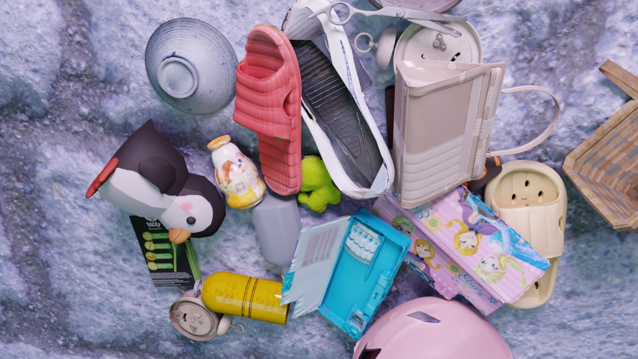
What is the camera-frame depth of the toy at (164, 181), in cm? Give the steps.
Opposite edges: (122, 144), (213, 235)
Real span across the view: about 19.2 cm
Span in the image = sqrt((213 - 122)^2 + (235 - 144)^2) = 129 px
Focal length: about 460 px
Depth = focal length * real span / span in the image = 460 * 19.2 / 129 = 68.5 cm
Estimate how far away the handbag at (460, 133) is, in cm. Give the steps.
Opposite edges: (393, 124), (556, 124)
Real span across the view: about 19.6 cm
Span in the image = 556 - 393 = 163 px
Depth = focal length * real span / span in the image = 460 * 19.6 / 163 = 55.3 cm
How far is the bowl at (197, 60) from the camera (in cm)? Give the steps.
Opposite edges: (191, 18), (191, 114)
Real span across the view: about 13.0 cm
Span in the image = 114 - 18 = 96 px
Depth = focal length * real span / span in the image = 460 * 13.0 / 96 = 62.3 cm
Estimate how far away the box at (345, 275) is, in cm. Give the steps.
Opposite edges: (368, 211), (320, 312)
Real span across the view: about 17.5 cm
Span in the image = sqrt((368 - 320)^2 + (312 - 211)^2) = 112 px
Depth = focal length * real span / span in the image = 460 * 17.5 / 112 = 71.9 cm
